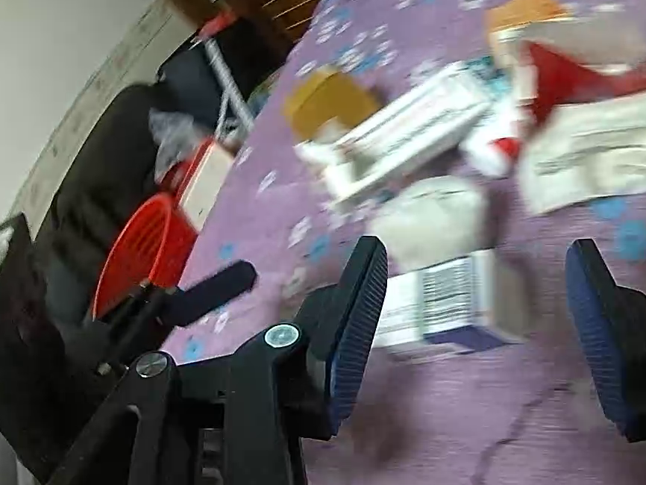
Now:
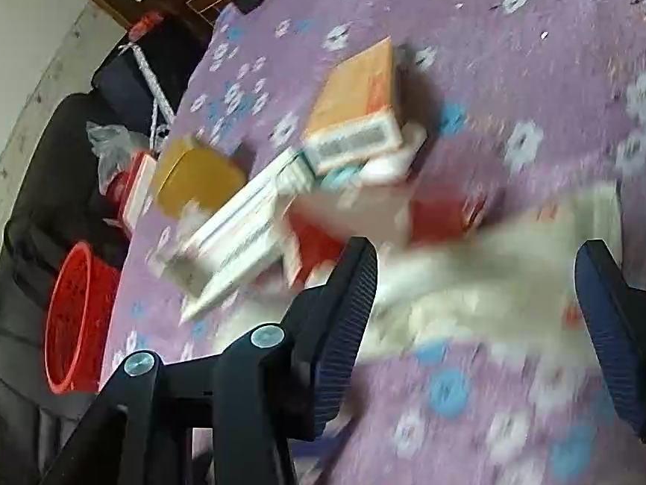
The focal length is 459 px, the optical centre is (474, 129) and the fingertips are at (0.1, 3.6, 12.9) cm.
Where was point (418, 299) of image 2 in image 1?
[608, 151]
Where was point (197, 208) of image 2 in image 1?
[335, 127]
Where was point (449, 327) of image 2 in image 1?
[643, 169]
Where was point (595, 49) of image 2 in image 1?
out of view
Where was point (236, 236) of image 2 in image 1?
[404, 127]
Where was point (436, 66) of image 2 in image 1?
[582, 11]
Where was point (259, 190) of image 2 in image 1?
[426, 93]
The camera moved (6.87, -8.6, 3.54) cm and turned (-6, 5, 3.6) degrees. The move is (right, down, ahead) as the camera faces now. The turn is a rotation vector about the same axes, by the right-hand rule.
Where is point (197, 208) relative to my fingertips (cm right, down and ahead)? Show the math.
Same point in image 1: (335, 127)
Lens distortion: too large to triangulate
Depth: about 28.2 cm
Right of the camera: about -19.9 cm
Down from the camera: about 5.6 cm
From the fingertips = (right, down, depth) - fingertips = (-19.9, 5.6, 28.2) - (0.1, 3.6, 12.9) = (-20.0, 2.0, 15.3) cm
Between the fingers? no
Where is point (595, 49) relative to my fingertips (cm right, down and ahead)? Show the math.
Same point in image 1: out of view, so can't triangulate
Depth: about 23.0 cm
Right of the camera: about 6.3 cm
Down from the camera: about -4.2 cm
From the fingertips = (right, down, depth) - fingertips = (6.3, -4.2, 23.0) - (0.1, 3.6, 12.9) = (6.2, -7.8, 10.1) cm
Between the fingers? no
